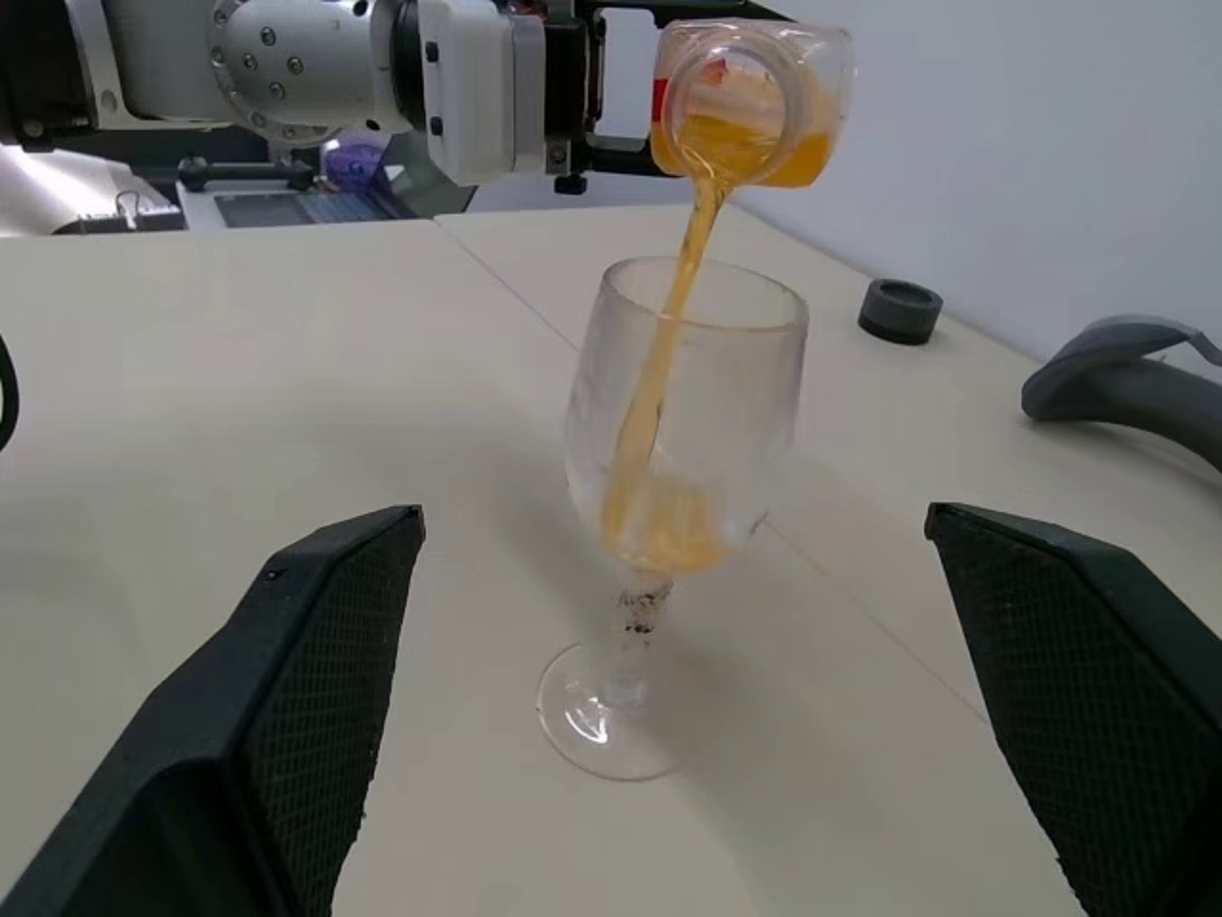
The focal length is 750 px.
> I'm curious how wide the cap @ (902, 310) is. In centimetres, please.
I'd put it at 6.1 cm.
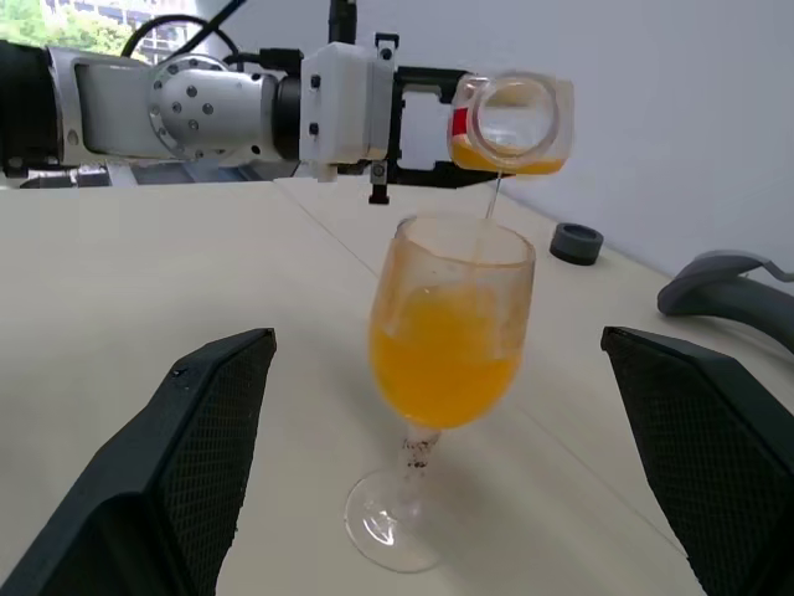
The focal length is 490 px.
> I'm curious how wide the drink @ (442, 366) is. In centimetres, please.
I'd put it at 5.9 cm.
